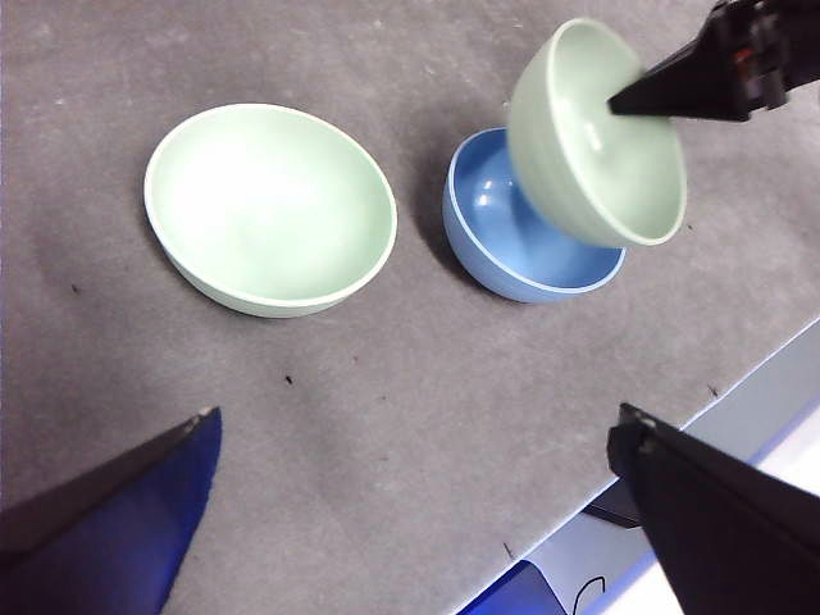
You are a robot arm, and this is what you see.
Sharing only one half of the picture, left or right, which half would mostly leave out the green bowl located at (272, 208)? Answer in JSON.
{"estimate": "right"}
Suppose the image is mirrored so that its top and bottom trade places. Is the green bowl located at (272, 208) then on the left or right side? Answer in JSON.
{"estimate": "left"}
